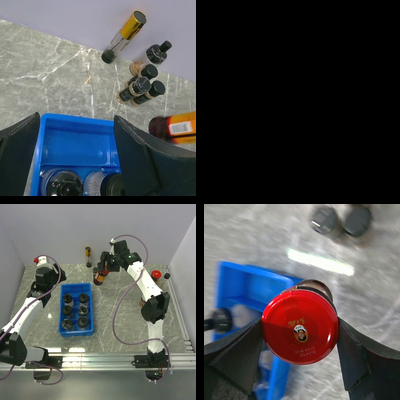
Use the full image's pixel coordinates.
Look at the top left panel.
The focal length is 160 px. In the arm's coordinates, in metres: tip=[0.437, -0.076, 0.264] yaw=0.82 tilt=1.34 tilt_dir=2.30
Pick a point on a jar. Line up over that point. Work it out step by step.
Jar: pixel (183, 126)
Going straight down, the gripper lands at: (40, 149)
Error right in the picture ≈ 0.220 m
Error up in the picture ≈ 0.030 m
Picture right, in the arm's axes = (cos(yaw), sin(yaw)) = (cos(0.82), sin(0.82)) = (0.682, 0.731)
Picture up, in the arm's axes = (-sin(yaw), cos(yaw)) = (-0.731, 0.682)
Move = error right × picture right + error up × picture up = 0.220 × (0.682, 0.731) + 0.030 × (-0.731, 0.682) = (0.128, 0.181) m
Goal = tip + move = (0.437, -0.076) + (0.128, 0.181) = (0.565, 0.105) m
Distance to move = √(0.128² + 0.181²) = 0.222 m
Already lined up (within 0.02 m)? 0.222 ≥ 0.02, so no
